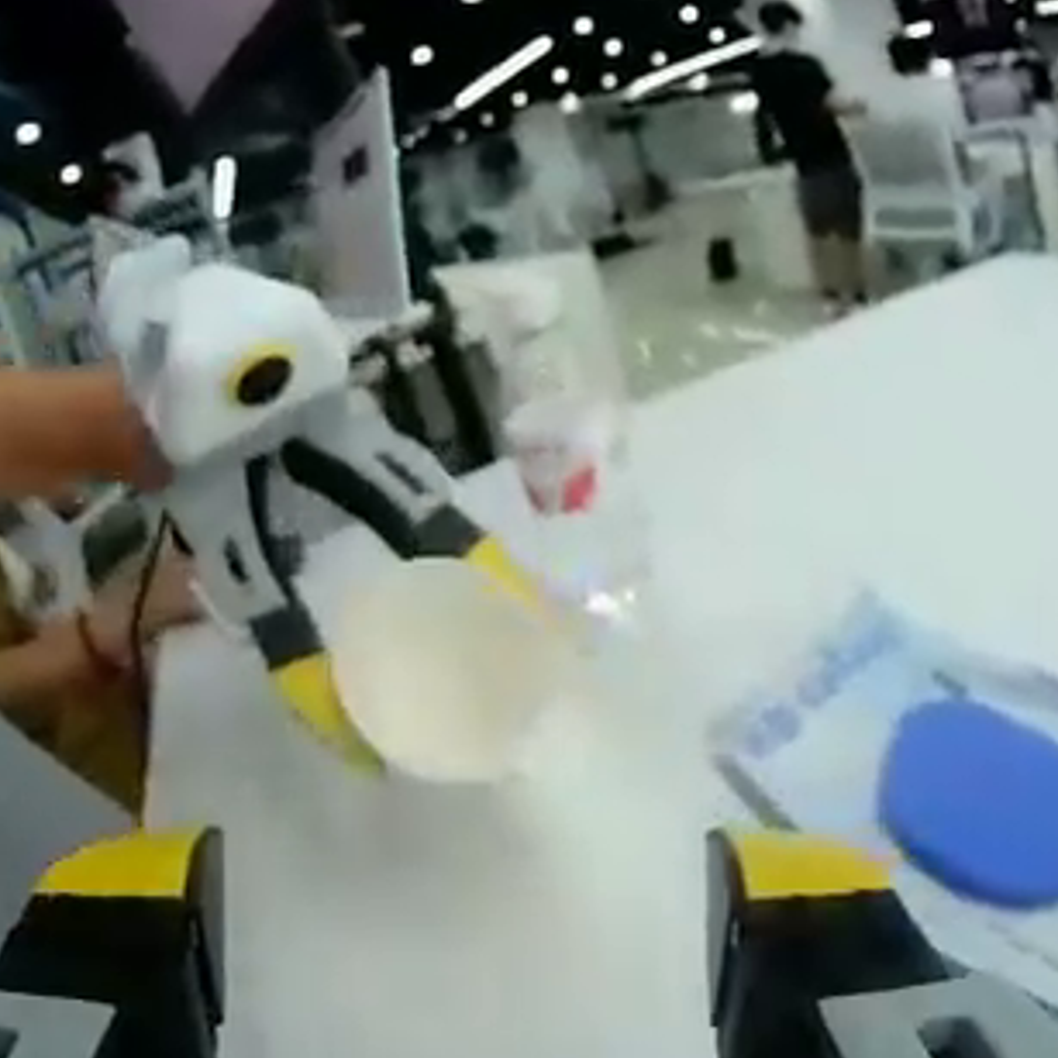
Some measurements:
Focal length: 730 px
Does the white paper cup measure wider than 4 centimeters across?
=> Yes.
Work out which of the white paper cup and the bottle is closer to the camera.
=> The white paper cup.
